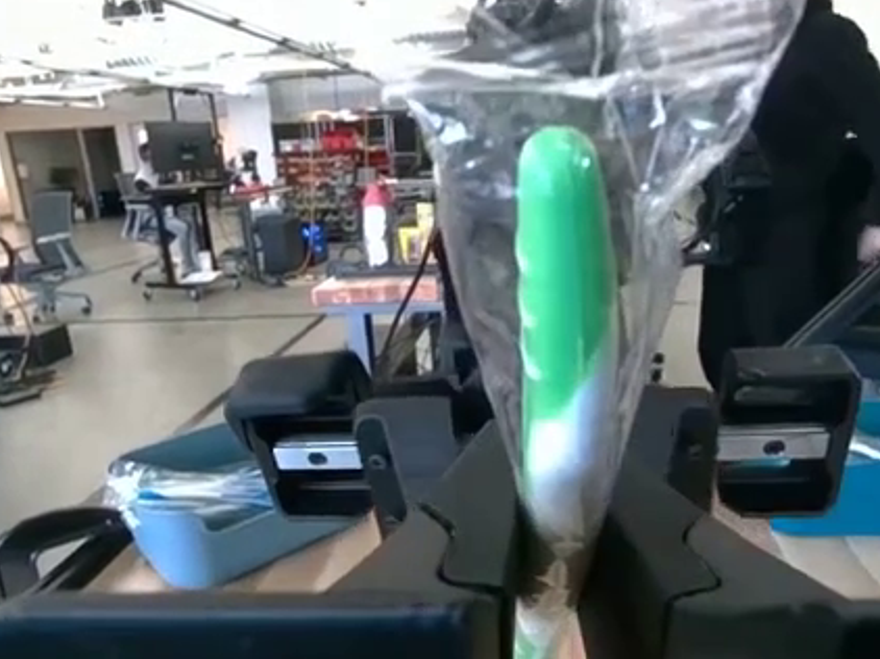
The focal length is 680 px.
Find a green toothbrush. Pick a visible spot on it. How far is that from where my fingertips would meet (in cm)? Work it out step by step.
Where the fingertips would meet: at (540, 467), depth: about 11.0 cm
Green toothbrush: at (564, 232), depth: about 7.2 cm
Forward = object depth - fingertip depth = 7.2 - 11.0 = -3.8 cm
Right of the fingertips: about -0.1 cm
Down from the fingertips: about -3.1 cm
Straight-line distance = sqrt(forward^2 + right^2 + down^2) = sqrt((-3.8)^2 + (-0.1)^2 + (-3.1)^2) = 4.9 cm
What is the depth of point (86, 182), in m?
5.423
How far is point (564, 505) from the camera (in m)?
0.079
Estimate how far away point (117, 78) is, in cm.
509.8
